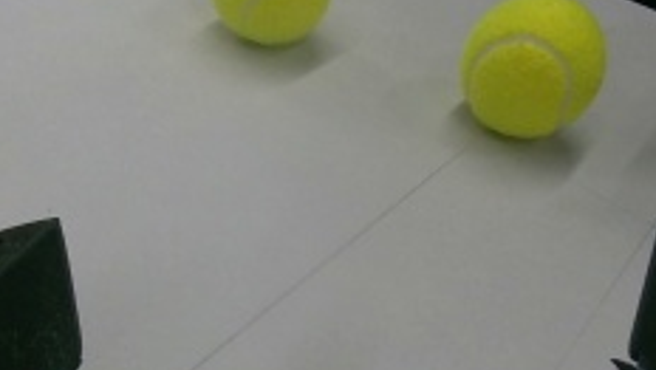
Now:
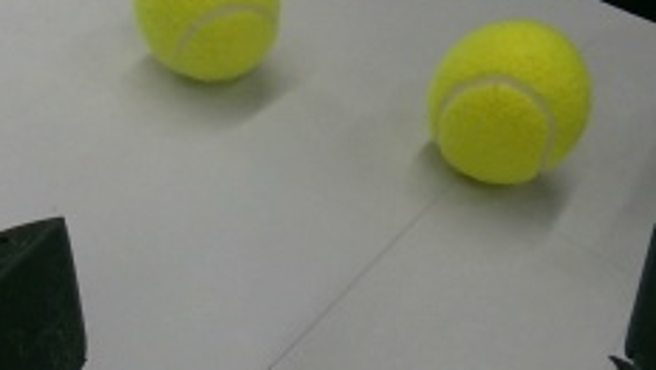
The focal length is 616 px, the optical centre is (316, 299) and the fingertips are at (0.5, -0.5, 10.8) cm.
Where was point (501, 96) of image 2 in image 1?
[525, 52]
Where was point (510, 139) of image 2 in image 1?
[532, 91]
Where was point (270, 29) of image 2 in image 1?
out of view
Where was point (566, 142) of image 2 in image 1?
[583, 97]
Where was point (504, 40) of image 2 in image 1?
[530, 4]
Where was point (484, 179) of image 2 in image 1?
[509, 133]
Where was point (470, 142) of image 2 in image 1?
[497, 95]
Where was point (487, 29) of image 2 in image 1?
out of view
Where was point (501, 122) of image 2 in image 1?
[525, 75]
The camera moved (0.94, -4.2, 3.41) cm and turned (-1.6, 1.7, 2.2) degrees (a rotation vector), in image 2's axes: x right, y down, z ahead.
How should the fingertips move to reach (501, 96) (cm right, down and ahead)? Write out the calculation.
In image 1: (525, 52)
Lens distortion: small
Without the rotation = (525, 52) rotated by (1.6, -1.7, -2.2) degrees = (497, 27)
Shift in y = 27 - 96 = -69 px
Pixels from centre = 27 - 299 = -272 px
Depth = (focal length · move down - pixels from centre · move ahead) / shift = (616 · (-4.2) - (-272) · 3.41) / (-69) = (-2587.2 - (-927.52)) / (-69) = -1659.68 / (-69) = 24.1 cm
Right of the camera = (x - centre x) · depth / focal length = (501 - 316) · 24.1 / 616 = 7.2 cm
Down from the camera = (y - centre y) · depth / focal length = (96 - 299) · 24.1 / 616 = -7.9 cm
From the fingertips = (right, down, depth) - fingertips = (7.2, -7.9, 24.1) - (0.5, -0.5, 10.8) = (6.7, -7.4, 13.3) cm
Would closing now pinch that exact spot? no
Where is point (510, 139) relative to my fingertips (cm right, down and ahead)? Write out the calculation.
In image 1: (532, 91)
Lens distortion: small
Without the rotation = (532, 91) rotated by (1.6, -1.7, -2.2) degrees = (505, 66)
Shift in y = 66 - 139 = -73 px
Pixels from centre = 66 - 299 = -233 px
Depth = (focal length · move down - pixels from centre · move ahead) / shift = (616 · (-4.2) - (-233) · 3.41) / (-73) = (-2587.2 - (-794.53)) / (-73) = -1792.67 / (-73) = 24.6 cm
Right of the camera = (x - centre x) · depth / focal length = (510 - 316) · 24.6 / 616 = 7.7 cm
Down from the camera = (y - centre y) · depth / focal length = (139 - 299) · 24.6 / 616 = -6.4 cm
From the fingertips = (right, down, depth) - fingertips = (7.7, -6.4, 24.6) - (0.5, -0.5, 10.8) = (7.2, -5.9, 13.8) cm
Would closing now pinch that exact spot? no
